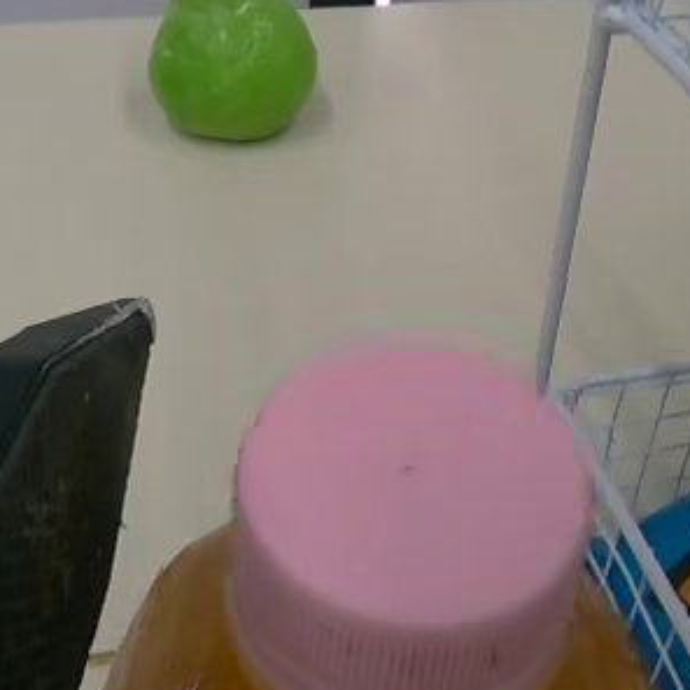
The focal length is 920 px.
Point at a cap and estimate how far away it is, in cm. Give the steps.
Location: (416, 497)
Edge pixels: (238, 536), (580, 559)
Size in the image = √((580 − 238)² + (559 − 536)²) = 343 px
Real size ≈ 2.6 cm
Distance = focal length × real size ÷ size in the image = 920 × 2.6 ÷ 343 = 7.0 cm
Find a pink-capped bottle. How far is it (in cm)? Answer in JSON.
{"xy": [395, 630], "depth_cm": 6.4}
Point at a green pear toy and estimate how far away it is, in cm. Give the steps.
Location: (234, 47)
Edge pixels: (164, 21), (315, 59)
Size in the image = √((315 − 164)² + (59 − 21)²) = 156 px
Real size ≈ 6.7 cm
Distance = focal length × real size ÷ size in the image = 920 × 6.7 ÷ 156 = 39.5 cm
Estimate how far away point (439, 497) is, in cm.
7.1
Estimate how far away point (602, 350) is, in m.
0.304
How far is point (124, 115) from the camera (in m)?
0.426
